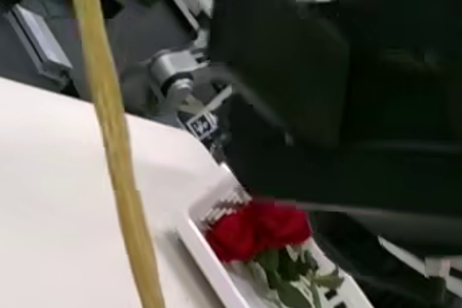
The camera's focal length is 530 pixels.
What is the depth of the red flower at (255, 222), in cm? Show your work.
Physical size ≈ 6.8 cm
Edge pixels: (249, 203), (263, 249)
Size in pixels = √((263 - 249)² + (249 - 203)²) = 48 px
Depth = focal length · physical size / size in pixels = 530 · 6.8 / 48 = 75.1 cm
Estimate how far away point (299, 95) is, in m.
0.14
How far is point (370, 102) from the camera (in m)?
0.15
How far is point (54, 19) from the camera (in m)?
2.98
